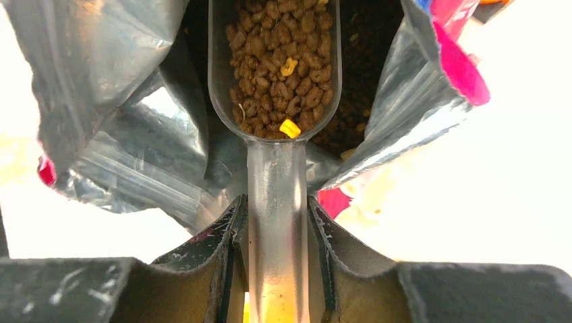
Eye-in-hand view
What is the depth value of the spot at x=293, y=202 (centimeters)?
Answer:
The spot at x=293, y=202 sits about 12.1 cm away.
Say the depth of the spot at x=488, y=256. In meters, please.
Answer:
0.253 m.
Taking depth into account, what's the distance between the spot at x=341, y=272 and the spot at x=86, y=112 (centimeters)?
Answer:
About 11.9 cm, straight-line.
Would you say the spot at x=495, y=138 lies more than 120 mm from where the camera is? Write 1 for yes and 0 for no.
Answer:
1
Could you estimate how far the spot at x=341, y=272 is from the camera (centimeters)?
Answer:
I'd estimate 6.1 cm.
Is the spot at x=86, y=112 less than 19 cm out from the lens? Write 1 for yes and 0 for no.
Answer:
1
